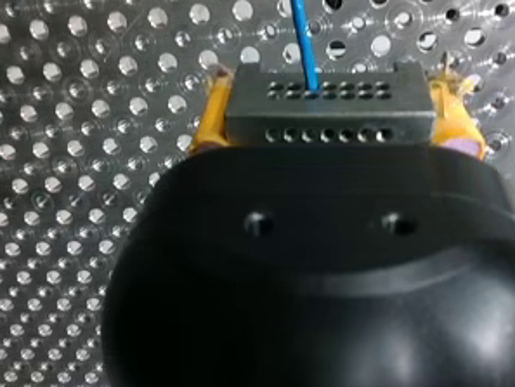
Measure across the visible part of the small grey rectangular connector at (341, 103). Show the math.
Physical span ≈ 4.7 cm
Endpoints: (229, 103), (432, 103)
Apparent span = 432 − 229 = 203 px
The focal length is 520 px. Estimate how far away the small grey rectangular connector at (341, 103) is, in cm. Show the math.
Depth = focal length × physical span ÷ apparent span = 520 × 4.7 ÷ 203 = 12.0 cm
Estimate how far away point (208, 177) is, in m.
0.09
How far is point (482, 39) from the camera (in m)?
0.23
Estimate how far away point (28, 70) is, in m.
0.26
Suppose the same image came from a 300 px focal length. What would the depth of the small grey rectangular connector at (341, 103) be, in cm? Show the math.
Depth = focal length × physical span ÷ apparent span = 300 × 4.7 ÷ 203 = 6.9 cm
